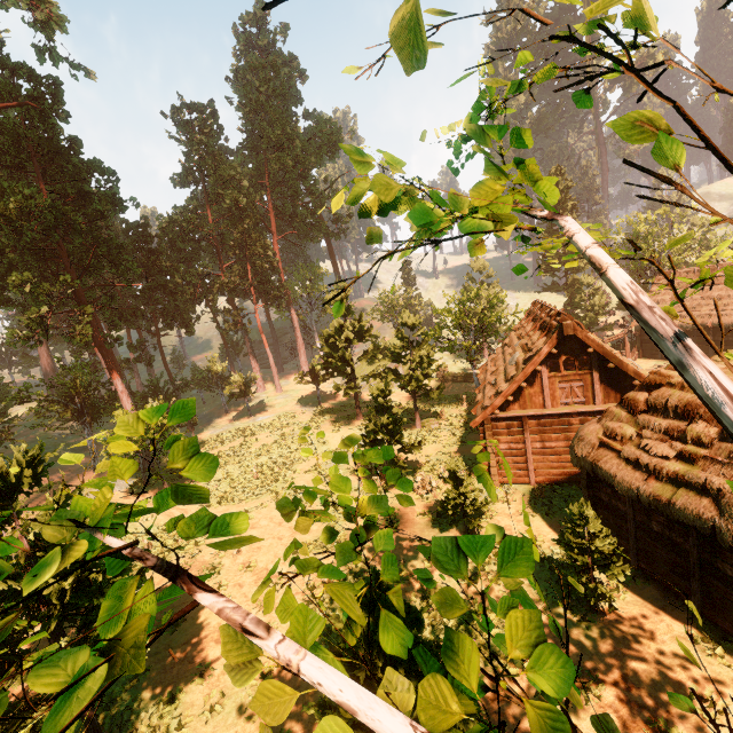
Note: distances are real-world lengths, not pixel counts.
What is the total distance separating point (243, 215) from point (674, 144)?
164 feet

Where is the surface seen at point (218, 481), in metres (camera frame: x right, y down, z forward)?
(-10.10, 7.84, 24.95)

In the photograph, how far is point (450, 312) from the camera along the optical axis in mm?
31469

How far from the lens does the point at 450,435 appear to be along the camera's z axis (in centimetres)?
2592

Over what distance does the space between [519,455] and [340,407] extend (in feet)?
76.1

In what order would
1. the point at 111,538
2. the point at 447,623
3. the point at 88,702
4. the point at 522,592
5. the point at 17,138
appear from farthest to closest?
the point at 17,138 → the point at 447,623 → the point at 522,592 → the point at 111,538 → the point at 88,702

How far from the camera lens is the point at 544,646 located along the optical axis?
6.33 ft

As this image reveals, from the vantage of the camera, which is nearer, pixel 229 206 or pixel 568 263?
pixel 568 263

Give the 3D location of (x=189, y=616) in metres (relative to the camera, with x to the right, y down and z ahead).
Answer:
(-6.75, 9.54, 13.98)

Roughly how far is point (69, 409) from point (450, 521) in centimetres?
3024

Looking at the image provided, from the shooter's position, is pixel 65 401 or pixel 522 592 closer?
pixel 522 592

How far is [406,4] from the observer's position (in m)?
1.40

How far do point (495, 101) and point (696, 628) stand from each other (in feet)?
46.8

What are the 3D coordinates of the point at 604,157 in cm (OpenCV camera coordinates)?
(4855, -4270, 7488)

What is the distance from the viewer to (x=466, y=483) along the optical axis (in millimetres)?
14773

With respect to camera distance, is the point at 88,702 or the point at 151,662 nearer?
the point at 88,702

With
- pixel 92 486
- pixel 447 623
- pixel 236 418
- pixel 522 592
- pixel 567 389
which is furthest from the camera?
pixel 236 418

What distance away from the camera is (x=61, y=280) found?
23.6m

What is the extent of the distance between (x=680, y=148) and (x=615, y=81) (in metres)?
99.4

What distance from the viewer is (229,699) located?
10688 millimetres

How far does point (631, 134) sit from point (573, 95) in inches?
80.3

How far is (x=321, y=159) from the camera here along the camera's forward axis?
5562 centimetres

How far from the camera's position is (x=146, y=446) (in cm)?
2288
